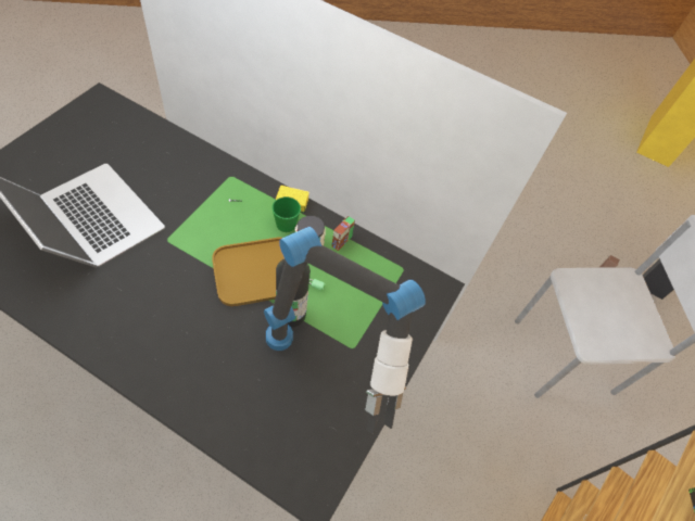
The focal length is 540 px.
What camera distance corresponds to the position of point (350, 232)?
1.702 meters

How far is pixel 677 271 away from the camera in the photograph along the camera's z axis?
214.4 centimetres

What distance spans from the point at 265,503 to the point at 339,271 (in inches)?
58.47

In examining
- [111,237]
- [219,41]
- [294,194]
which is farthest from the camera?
[219,41]

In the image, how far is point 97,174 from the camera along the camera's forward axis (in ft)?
5.754

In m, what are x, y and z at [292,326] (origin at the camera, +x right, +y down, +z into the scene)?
(-0.156, 0.187, 1.536)

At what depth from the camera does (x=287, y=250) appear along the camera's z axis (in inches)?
39.64

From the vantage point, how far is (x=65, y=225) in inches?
64.31

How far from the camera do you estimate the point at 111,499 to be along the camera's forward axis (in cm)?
207.1

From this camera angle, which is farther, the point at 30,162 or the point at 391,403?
the point at 30,162

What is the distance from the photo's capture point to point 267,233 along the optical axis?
1712 millimetres

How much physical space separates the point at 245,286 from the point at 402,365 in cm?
70.9

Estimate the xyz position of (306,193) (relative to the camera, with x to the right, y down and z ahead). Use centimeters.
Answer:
(-13.3, -21.9, 177.1)

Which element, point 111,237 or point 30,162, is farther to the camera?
point 30,162

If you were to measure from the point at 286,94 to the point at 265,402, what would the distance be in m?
1.100

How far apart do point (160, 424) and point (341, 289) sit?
1143 millimetres

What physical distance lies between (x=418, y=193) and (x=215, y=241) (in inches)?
28.96

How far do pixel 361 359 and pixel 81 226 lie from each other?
36.75 inches

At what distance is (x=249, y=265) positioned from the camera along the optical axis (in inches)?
64.44

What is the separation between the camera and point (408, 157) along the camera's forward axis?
72.37 inches

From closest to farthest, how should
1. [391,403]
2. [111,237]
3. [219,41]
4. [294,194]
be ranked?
[391,403] → [111,237] → [294,194] → [219,41]

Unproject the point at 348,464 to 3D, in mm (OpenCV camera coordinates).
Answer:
(1, 510, 1353)

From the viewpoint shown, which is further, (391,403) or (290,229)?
(290,229)
